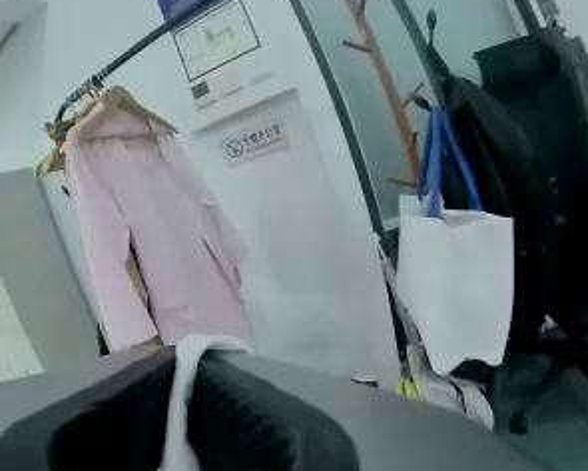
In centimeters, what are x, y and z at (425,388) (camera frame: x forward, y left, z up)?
(74.2, -33.9, -37.0)

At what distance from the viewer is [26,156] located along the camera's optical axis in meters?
1.257

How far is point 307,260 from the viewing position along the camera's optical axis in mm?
1186

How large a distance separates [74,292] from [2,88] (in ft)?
4.613

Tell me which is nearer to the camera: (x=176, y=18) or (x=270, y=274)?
(x=176, y=18)

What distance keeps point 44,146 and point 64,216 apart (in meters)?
0.423

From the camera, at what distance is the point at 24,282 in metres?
1.116

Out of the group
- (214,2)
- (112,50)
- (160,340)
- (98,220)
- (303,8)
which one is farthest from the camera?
(303,8)

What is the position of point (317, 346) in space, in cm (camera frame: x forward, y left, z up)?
(129.6, -11.2, -46.0)

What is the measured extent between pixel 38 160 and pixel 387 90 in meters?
1.745

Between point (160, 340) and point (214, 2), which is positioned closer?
point (160, 340)

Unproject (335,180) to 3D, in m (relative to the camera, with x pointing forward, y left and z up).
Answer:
(1.068, -0.147, 0.185)

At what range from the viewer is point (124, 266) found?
1.866ft

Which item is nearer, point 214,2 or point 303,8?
point 214,2

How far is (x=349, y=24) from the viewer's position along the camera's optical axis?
118.0 cm

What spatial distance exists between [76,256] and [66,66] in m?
1.059

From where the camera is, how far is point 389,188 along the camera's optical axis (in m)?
1.396

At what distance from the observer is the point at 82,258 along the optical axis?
54.91 inches

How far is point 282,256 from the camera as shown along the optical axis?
1.196m

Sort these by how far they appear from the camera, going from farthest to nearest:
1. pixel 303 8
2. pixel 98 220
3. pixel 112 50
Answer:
pixel 303 8, pixel 112 50, pixel 98 220

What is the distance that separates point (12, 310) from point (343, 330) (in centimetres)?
154.9

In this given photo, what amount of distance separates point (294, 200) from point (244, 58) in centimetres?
53.5

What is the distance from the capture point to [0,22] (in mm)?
916
